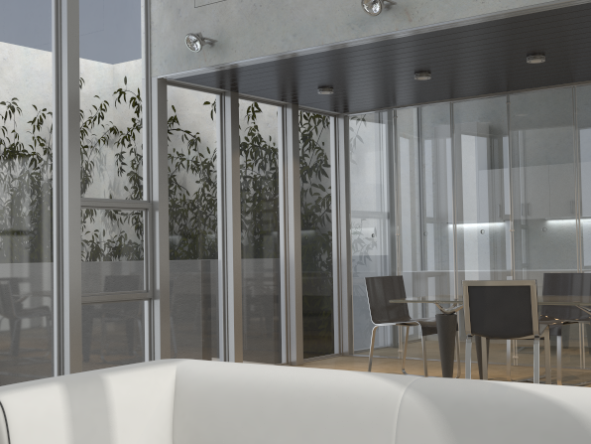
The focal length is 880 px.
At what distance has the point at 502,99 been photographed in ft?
28.2

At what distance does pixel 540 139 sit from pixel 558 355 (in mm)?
2364

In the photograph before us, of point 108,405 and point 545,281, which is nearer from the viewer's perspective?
point 108,405

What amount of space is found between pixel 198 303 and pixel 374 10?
3.35 meters

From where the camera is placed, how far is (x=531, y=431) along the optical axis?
2547 mm

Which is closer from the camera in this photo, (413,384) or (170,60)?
(413,384)

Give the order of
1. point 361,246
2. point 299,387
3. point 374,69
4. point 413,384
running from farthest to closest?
point 361,246, point 374,69, point 299,387, point 413,384

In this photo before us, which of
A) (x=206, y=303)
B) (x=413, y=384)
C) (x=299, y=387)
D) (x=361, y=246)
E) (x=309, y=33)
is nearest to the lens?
(x=413, y=384)

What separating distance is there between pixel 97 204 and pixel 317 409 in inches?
182

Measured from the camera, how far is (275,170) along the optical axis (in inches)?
357

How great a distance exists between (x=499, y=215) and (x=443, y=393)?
606cm

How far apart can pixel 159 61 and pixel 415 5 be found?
8.50ft

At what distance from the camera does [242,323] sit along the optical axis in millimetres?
8609

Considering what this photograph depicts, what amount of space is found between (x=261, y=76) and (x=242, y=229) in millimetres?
1637

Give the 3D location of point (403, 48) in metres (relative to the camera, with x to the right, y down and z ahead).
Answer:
(0.82, -1.33, 6.68)

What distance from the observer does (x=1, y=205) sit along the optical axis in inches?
262

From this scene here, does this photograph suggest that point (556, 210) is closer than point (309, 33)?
No

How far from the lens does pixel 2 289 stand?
664 centimetres

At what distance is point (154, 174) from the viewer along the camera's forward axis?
7723mm

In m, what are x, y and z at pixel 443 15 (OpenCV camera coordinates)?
(1.01, -1.41, 5.94)

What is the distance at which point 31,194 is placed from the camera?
270 inches

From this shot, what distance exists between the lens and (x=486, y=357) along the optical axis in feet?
22.5

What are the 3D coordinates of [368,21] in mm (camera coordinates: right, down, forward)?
(527, -1449, 6331)
